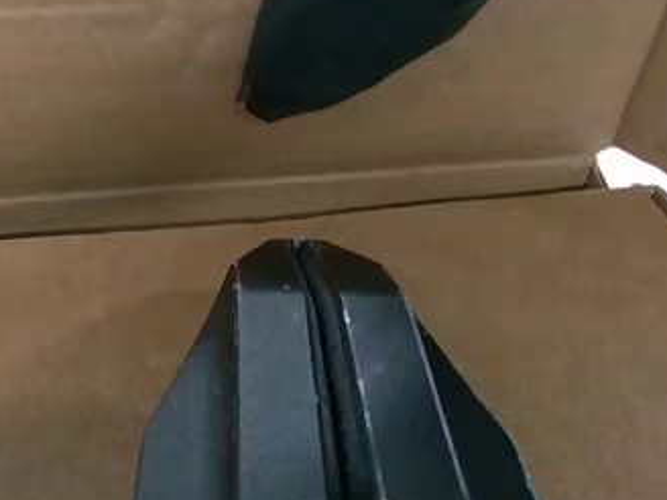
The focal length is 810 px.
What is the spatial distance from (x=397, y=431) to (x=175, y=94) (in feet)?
0.24

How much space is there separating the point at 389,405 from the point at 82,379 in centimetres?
4.9

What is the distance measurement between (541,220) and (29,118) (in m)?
0.08

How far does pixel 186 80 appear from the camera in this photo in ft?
0.39

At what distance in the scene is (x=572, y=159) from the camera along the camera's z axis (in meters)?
0.15

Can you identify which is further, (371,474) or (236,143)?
(236,143)

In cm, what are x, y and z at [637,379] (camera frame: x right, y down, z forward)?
(4.0, 1.7, 11.1)

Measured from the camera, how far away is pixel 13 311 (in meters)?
0.10

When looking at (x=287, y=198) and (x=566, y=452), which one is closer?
(x=566, y=452)

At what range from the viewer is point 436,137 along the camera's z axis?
140 mm

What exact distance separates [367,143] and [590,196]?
0.04 meters

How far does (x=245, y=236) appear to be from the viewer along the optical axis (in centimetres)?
12.1

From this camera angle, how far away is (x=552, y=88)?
0.464 feet

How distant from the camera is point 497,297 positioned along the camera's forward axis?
0.12 metres

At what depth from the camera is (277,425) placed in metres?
0.06

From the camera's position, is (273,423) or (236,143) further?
(236,143)

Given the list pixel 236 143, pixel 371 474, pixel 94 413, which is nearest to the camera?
pixel 371 474

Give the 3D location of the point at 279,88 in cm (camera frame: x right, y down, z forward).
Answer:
(-0.8, -2.4, 12.1)

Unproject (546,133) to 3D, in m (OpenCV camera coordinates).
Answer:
(0.037, -0.021, 0.148)

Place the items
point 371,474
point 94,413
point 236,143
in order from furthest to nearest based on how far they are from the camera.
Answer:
1. point 236,143
2. point 94,413
3. point 371,474

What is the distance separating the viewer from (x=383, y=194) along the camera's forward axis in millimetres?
143

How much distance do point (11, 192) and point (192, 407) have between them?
0.07 m

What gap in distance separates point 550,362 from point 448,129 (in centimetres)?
4.7
